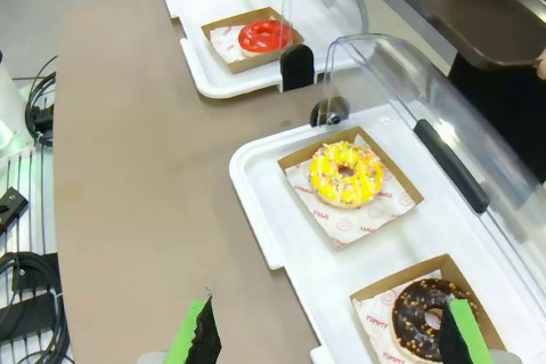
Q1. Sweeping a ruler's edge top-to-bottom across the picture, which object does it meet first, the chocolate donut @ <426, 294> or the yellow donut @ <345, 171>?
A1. the yellow donut

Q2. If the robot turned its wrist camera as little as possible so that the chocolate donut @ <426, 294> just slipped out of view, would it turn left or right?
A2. left

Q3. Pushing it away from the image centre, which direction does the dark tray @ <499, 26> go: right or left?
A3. right

